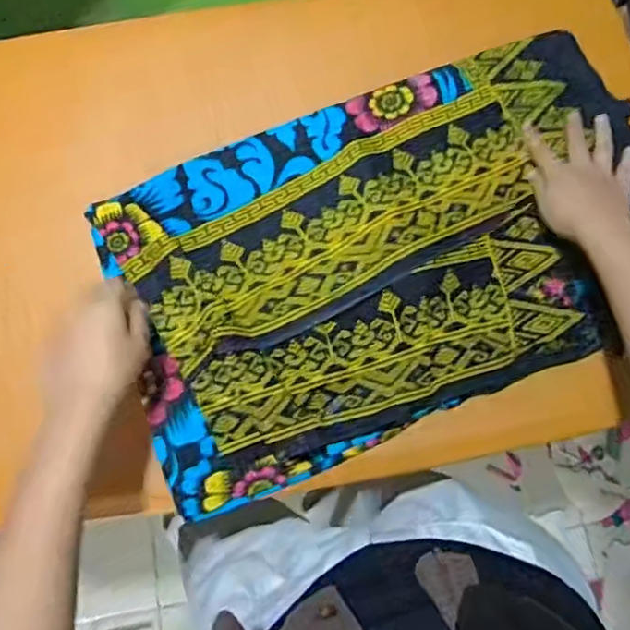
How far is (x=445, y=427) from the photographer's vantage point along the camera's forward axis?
70.5cm

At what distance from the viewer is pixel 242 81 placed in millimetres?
637

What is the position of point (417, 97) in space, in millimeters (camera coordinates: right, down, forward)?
(103, -218, 608)

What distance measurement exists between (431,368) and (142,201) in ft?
0.987

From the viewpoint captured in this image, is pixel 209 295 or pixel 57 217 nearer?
pixel 209 295

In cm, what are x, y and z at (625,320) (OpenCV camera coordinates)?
(22.3, 0.2, 45.8)

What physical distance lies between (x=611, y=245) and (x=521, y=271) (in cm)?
11.0

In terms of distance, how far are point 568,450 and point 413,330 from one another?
2.642 feet

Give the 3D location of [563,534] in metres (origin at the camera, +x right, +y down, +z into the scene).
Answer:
(0.456, 0.391, 1.238)

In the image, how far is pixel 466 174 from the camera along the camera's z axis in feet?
1.973

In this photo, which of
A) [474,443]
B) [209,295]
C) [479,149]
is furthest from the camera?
[474,443]

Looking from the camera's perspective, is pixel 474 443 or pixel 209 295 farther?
pixel 474 443

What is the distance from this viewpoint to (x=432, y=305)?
1.880 ft

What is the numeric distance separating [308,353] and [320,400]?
41mm

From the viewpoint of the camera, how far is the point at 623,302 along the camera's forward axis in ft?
1.522

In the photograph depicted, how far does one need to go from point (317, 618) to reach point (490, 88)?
19.17 inches

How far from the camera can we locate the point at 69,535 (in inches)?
16.14

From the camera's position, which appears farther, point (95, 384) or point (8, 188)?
point (8, 188)

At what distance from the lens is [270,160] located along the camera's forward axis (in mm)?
601

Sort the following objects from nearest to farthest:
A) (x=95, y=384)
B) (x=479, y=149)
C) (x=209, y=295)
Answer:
(x=95, y=384), (x=209, y=295), (x=479, y=149)

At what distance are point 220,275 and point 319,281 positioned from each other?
90 mm

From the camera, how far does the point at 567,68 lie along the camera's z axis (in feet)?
2.045

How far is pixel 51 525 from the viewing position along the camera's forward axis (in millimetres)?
402
